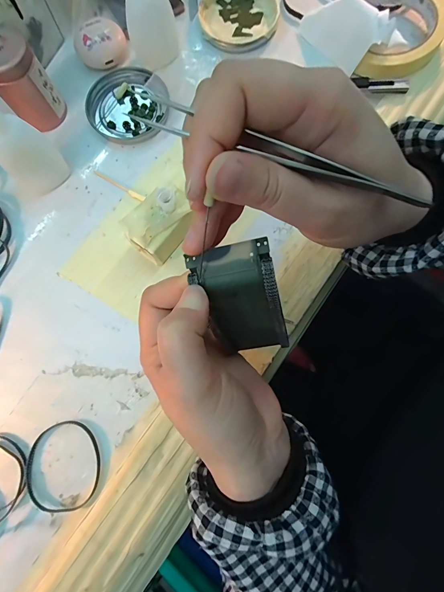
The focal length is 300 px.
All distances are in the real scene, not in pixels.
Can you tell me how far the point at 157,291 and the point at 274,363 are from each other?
12.6 cm

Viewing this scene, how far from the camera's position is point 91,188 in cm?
28.6

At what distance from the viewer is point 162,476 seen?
23.1cm

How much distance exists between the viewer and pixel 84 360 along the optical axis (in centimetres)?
25.5

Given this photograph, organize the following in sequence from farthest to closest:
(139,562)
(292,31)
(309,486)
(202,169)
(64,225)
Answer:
(292,31) → (64,225) → (139,562) → (309,486) → (202,169)

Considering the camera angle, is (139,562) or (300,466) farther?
(139,562)

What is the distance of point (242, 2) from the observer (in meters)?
0.32

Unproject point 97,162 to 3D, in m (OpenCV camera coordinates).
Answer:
(-0.119, -0.128, 0.291)

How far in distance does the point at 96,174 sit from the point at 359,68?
27.1cm

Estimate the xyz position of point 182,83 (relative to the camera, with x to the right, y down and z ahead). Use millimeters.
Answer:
(-39, -208, 298)

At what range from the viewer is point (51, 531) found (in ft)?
0.75

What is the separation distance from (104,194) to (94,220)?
0.03m

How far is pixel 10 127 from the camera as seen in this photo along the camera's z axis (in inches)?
8.99

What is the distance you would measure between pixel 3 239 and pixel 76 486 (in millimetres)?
219

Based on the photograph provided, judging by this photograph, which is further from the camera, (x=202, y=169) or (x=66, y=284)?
(x=66, y=284)

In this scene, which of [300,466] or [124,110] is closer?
[300,466]

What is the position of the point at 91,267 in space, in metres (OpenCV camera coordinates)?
(-0.116, -0.026, 0.270)

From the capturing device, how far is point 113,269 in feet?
0.88

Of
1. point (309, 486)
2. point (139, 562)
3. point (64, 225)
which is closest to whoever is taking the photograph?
point (309, 486)

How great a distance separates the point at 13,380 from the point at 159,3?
1.136 feet

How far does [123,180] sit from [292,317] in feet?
0.65

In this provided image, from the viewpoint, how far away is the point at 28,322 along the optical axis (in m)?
0.26

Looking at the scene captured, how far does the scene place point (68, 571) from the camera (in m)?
0.22
